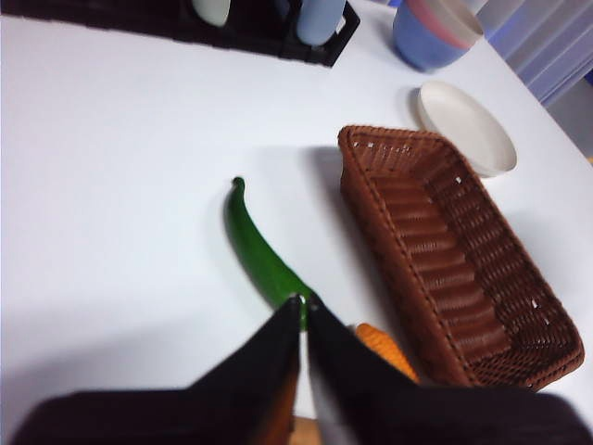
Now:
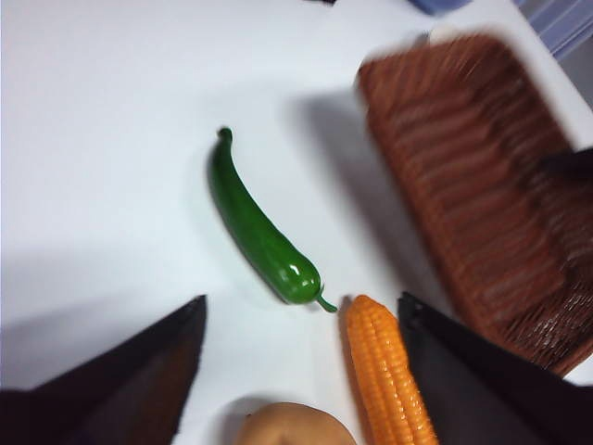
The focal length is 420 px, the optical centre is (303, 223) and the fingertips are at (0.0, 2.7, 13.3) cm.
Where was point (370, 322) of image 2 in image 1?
[371, 346]
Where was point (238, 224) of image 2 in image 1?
[251, 260]
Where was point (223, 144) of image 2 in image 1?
[237, 191]
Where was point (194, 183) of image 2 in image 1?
[211, 224]
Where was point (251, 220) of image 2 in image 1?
[263, 257]
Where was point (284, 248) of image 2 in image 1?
[293, 282]
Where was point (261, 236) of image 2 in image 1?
[272, 272]
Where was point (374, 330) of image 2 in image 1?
[376, 353]
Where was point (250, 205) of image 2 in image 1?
[261, 244]
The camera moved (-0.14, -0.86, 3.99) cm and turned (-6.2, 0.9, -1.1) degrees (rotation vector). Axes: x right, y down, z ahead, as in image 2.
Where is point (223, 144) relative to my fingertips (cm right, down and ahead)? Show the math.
In image 1: (237, 191)
Lens distortion: small
Corrected for the turn = (237, 191) rotated by (6.2, -0.9, 1.1) degrees = (230, 143)
Disparity in x = 230 - 223 = 7 px, too small to triangulate
Depth ~ 34.4 cm
Right of the camera = (x - centre x) * depth / focal length = (223 - 303) * 34.4 / 420 = -6.6 cm
Down from the camera = (y - centre y) * depth / focal length = (144 - 223) * 34.4 / 420 = -6.5 cm
From the fingertips = (right, down, depth) - fingertips = (-6.6, -6.5, 34.4) - (0.0, 2.7, 13.3) = (-6.6, -9.2, 21.1) cm
Between the fingers? no
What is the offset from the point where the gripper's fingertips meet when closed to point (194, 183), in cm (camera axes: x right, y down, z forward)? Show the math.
In image 1: (211, 224)
Lens distortion: small
Corrected for the turn = (211, 224) rotated by (6.2, -0.9, 1.1) degrees = (204, 176)
Disparity in x = 204 - 194 = 10 px
Pixels from centre = 204 - 303 = -99 px
Depth = (focal length * move right - pixels from centre * move ahead) / disparity = (420 * (-0.14) - (-99) * 3.99) / 10 = (-58.8 - (-395.01)) / 10 = 336.21 / 10 = 33.6 cm
Right of the camera = (x - centre x) * depth / focal length = (194 - 303) * 33.6 / 420 = -8.7 cm
Down from the camera = (y - centre y) * depth / focal length = (183 - 223) * 33.6 / 420 = -3.2 cm
From the fingertips = (right, down, depth) - fingertips = (-8.7, -3.2, 33.6) - (0.0, 2.7, 13.3) = (-8.7, -5.9, 20.3) cm
Between the fingers? no
